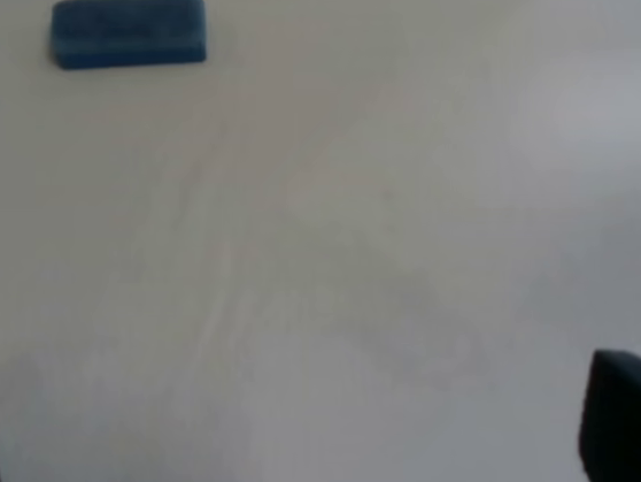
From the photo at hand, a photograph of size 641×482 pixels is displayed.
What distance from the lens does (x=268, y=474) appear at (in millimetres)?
358

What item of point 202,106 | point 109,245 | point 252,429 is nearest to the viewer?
point 252,429

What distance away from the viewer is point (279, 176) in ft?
1.55

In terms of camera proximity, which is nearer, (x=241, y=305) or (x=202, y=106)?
(x=241, y=305)

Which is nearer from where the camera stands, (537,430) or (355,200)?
(537,430)

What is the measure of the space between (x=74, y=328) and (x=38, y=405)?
0.05m

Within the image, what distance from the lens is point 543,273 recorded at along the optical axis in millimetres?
435

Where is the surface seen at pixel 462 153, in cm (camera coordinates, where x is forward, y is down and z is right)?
(49.0, -6.1, 9.9)

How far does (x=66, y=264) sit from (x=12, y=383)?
78 mm

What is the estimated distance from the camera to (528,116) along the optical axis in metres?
0.51

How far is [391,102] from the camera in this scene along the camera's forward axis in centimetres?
51.6

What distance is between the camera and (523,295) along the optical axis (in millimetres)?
425

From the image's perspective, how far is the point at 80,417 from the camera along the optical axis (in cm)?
37.3

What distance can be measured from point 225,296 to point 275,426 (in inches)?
3.36

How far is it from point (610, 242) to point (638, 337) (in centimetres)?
6.8

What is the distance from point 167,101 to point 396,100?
16.5 cm

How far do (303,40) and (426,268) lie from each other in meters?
0.22

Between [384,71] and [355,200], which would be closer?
[355,200]

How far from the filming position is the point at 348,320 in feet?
1.35

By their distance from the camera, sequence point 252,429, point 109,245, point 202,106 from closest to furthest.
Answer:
point 252,429 → point 109,245 → point 202,106

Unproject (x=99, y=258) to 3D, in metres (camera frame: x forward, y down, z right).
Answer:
(0.430, 0.010, -0.133)

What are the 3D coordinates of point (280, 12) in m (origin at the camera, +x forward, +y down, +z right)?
(0.569, -0.182, -0.031)

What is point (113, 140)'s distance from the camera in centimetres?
48.4
